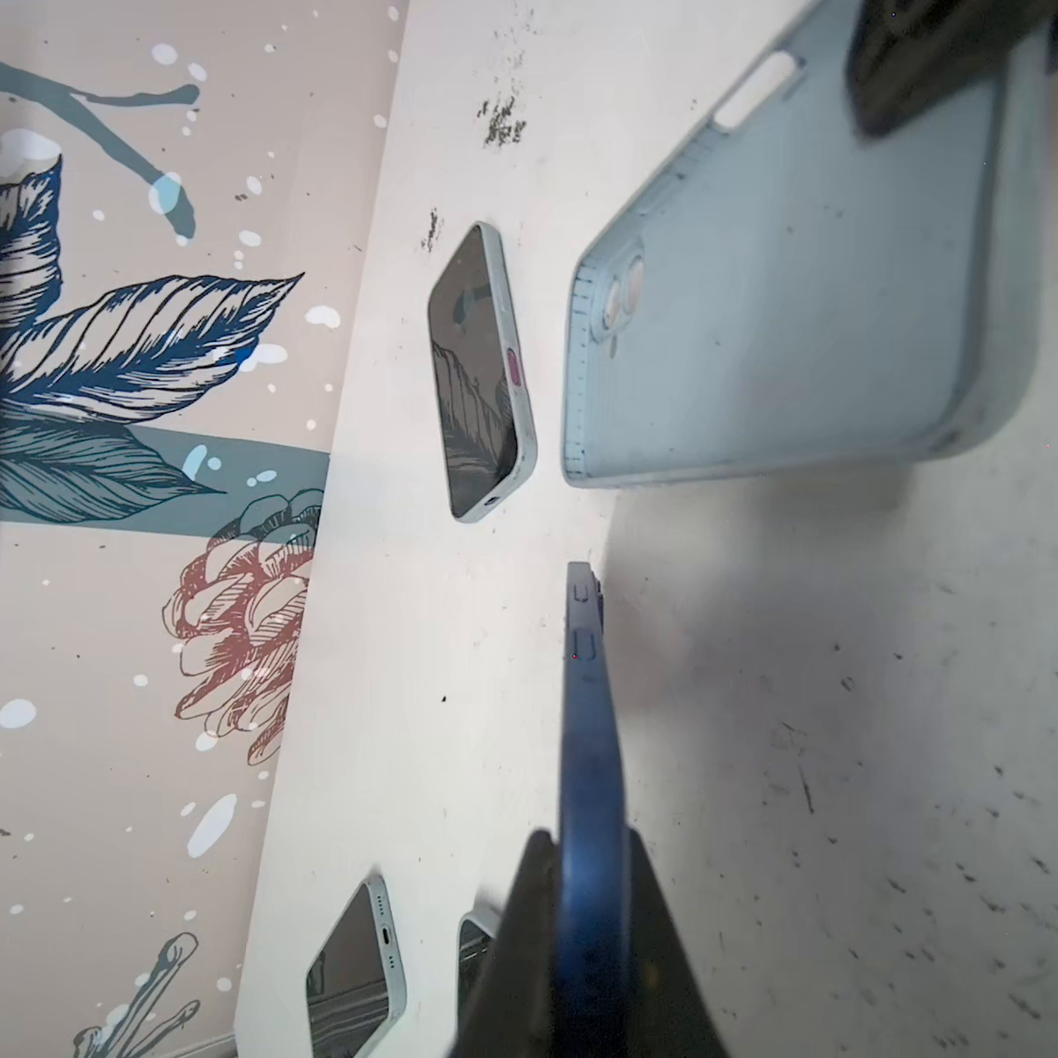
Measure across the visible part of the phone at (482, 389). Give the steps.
Physical span: about 15.1 cm
Edge pixels: (465, 238), (496, 503)
Apparent span = sqrt((496 - 465)^2 + (503 - 238)^2) = 267 px
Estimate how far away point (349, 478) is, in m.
0.501
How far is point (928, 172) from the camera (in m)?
0.088
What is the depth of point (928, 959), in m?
0.140
